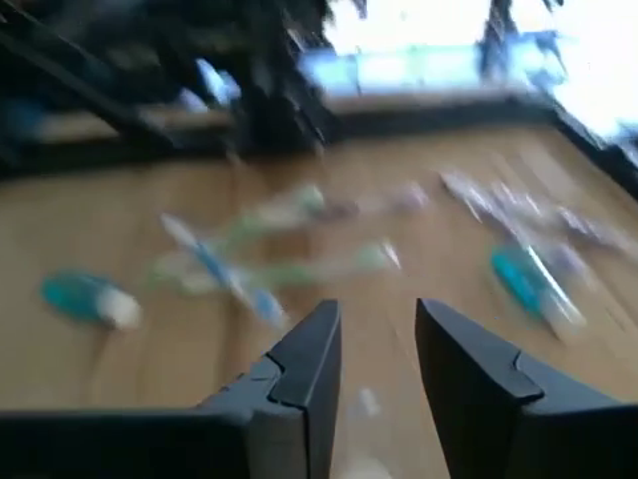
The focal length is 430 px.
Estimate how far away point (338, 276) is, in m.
0.375
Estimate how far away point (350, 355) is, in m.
0.311
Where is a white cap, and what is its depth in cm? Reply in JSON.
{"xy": [117, 305], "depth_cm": 33.6}
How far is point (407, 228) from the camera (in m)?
0.420
